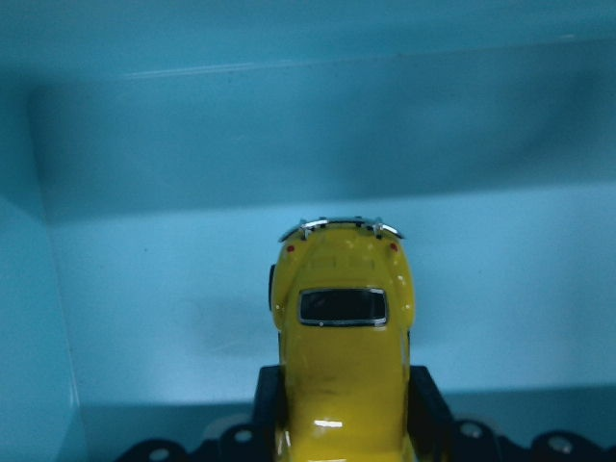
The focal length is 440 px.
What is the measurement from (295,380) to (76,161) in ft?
0.497

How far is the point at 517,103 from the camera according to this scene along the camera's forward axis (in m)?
0.194

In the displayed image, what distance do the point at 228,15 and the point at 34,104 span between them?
11.4 centimetres

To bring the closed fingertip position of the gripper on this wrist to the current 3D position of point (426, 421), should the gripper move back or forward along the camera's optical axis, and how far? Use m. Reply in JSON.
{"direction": "back", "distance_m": 0.040}

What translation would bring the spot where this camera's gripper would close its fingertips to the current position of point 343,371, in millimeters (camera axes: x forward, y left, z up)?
(-31, 2, 19)

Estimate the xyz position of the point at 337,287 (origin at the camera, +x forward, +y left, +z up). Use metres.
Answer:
(0.133, -0.007, -0.018)

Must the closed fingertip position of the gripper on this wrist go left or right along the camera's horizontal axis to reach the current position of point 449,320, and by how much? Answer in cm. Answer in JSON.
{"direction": "right", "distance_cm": 5.4}

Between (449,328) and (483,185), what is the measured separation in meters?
0.069

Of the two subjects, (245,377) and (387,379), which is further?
(245,377)

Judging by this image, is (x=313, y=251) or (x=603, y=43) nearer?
(x=313, y=251)

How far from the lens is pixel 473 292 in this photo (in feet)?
0.684

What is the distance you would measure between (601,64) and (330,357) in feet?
0.562

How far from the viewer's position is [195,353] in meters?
0.221

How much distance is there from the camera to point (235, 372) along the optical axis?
0.222 metres

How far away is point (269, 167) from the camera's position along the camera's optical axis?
20.4 centimetres

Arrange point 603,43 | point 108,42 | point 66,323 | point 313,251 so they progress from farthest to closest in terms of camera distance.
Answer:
point 66,323, point 603,43, point 108,42, point 313,251

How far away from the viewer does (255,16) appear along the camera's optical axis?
0.155 metres

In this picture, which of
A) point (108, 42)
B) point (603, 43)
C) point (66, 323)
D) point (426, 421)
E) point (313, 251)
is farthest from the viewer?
point (66, 323)

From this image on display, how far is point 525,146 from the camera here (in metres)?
0.196

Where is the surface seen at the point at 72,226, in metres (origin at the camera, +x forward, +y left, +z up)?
(0.213, 0.116, 0.001)

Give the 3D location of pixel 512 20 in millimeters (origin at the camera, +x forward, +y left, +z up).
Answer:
(173, -78, 81)

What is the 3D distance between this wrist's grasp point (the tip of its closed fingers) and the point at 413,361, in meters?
0.068

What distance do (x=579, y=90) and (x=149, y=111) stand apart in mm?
190

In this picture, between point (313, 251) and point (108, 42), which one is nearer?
point (313, 251)

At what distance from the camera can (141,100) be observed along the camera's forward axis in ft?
0.662

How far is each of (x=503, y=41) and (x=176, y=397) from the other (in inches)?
8.92

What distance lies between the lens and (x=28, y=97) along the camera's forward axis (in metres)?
0.204
